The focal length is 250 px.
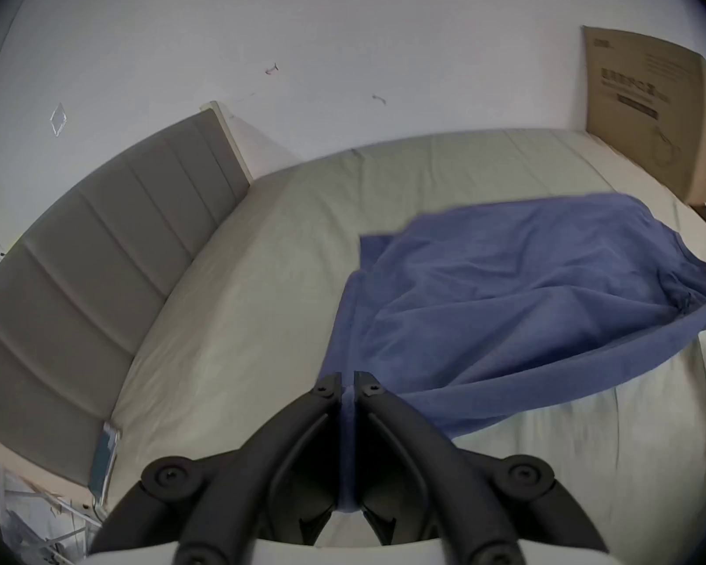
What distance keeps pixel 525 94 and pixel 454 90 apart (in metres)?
0.298

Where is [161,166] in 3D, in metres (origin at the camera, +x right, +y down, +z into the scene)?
(-0.496, -0.297, 0.475)

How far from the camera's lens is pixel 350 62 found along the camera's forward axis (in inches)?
24.22

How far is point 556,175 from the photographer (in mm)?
426

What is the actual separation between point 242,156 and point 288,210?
51.9cm

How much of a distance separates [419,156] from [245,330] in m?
0.630

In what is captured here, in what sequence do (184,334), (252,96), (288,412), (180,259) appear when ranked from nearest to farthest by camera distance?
1. (288,412)
2. (184,334)
3. (180,259)
4. (252,96)

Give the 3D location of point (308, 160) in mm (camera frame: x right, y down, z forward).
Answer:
(-173, -477, 895)

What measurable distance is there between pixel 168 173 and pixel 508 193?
81.3 cm

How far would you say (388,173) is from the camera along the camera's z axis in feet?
1.966

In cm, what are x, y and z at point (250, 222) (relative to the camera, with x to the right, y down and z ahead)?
(-27.5, -16.0, 62.0)

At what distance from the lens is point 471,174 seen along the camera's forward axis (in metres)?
0.503

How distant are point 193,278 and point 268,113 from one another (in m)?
0.665

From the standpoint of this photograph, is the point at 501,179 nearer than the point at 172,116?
Yes

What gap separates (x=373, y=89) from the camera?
2.247 feet

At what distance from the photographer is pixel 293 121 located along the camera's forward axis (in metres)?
0.778

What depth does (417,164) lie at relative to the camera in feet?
1.970

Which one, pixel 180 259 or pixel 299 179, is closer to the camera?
pixel 180 259

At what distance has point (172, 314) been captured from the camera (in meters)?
0.434

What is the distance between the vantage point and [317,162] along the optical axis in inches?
32.87

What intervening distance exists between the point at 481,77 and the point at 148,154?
106.0 cm

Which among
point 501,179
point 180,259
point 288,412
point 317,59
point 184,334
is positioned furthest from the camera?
point 317,59
